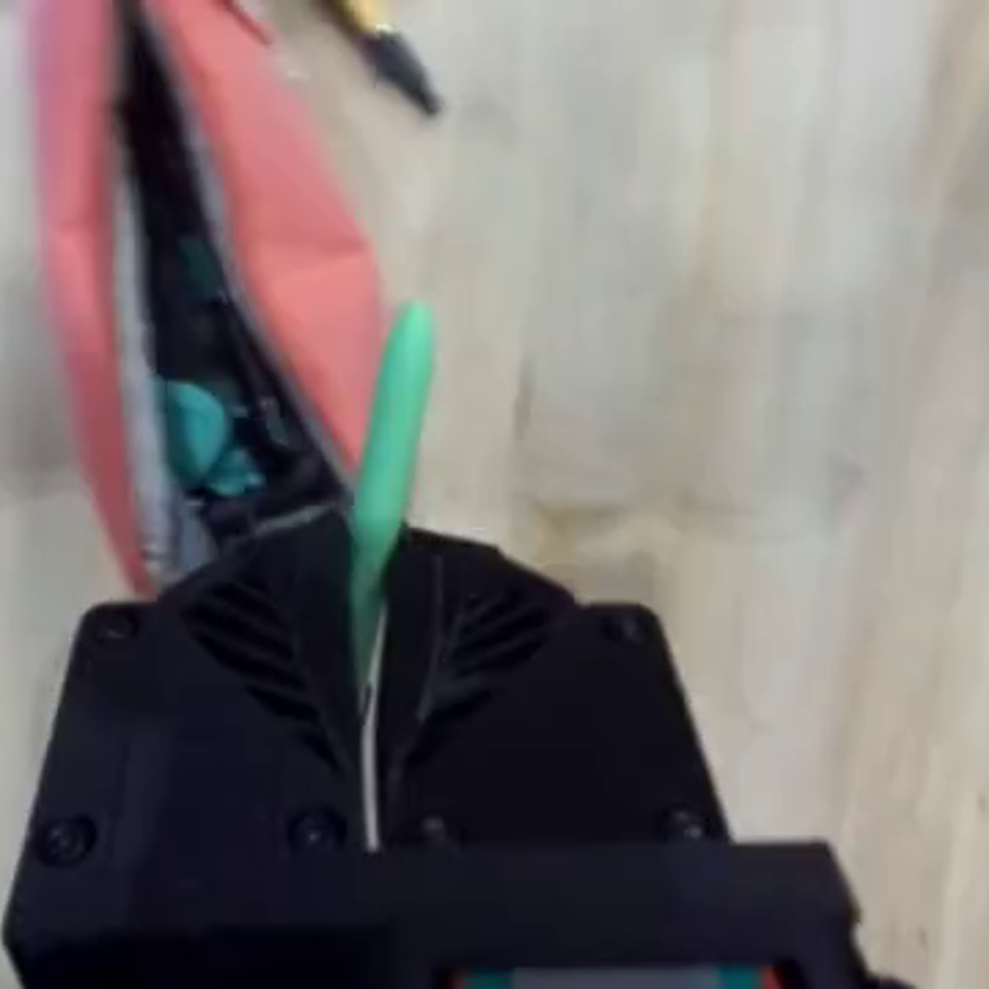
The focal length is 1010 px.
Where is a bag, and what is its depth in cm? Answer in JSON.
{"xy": [185, 289], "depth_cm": 33.5}
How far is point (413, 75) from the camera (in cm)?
35.8
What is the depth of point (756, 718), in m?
0.375
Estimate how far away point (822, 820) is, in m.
0.376
